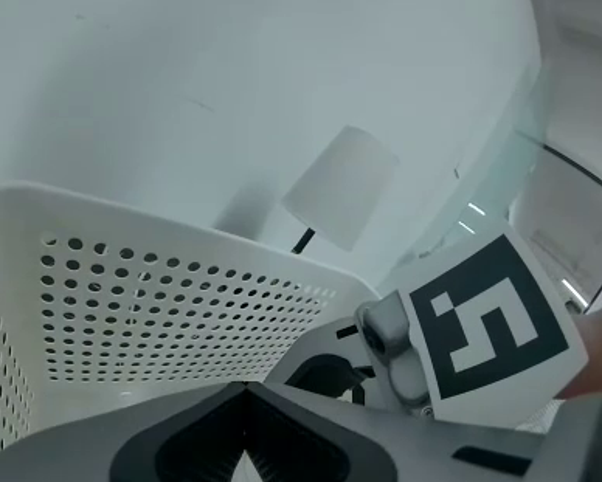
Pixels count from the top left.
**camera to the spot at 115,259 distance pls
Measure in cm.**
11.4 cm.

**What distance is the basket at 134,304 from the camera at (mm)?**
Roughly 138 mm.

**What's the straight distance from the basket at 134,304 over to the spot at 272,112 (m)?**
~0.508 m

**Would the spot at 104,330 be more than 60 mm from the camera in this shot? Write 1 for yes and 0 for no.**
1

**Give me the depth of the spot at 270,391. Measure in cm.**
That's 9.2 cm.

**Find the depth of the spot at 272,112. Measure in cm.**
Around 50.8 cm.

